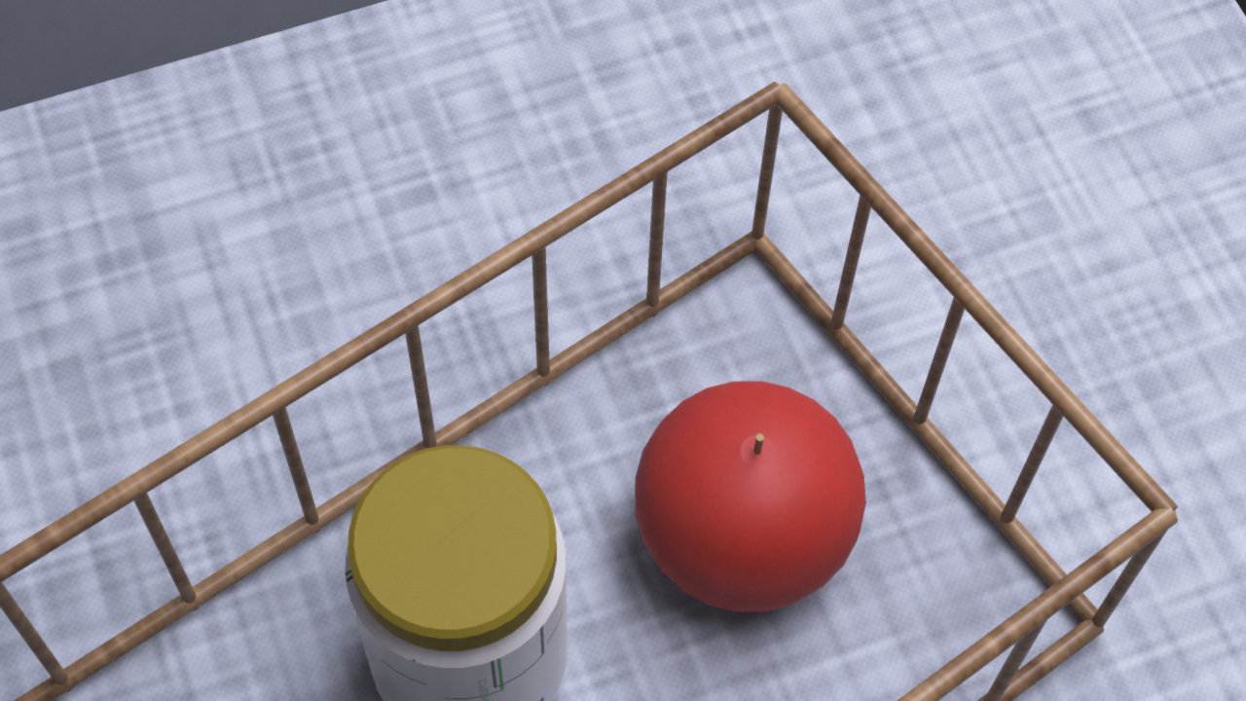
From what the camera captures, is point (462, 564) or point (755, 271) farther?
point (755, 271)

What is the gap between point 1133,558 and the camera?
62.9cm

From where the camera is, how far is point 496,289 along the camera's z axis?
74.5 cm

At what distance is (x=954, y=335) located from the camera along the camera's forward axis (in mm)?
655

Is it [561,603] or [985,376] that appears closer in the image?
[561,603]

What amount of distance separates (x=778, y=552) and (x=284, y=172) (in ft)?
0.845

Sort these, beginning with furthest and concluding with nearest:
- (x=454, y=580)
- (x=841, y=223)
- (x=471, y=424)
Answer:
(x=841, y=223), (x=471, y=424), (x=454, y=580)

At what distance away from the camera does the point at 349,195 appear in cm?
76.3

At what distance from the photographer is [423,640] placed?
0.578 meters

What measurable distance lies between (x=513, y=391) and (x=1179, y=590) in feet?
0.794

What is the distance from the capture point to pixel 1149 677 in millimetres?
679

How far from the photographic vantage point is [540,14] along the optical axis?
804 millimetres

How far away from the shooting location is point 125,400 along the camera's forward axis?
721 mm

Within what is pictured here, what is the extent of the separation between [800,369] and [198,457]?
0.233 m

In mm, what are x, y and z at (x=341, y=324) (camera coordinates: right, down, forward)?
(-103, -9, 737)

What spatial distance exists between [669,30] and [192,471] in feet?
0.846

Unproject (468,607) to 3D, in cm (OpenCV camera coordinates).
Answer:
(-4.4, 7.4, 57.6)
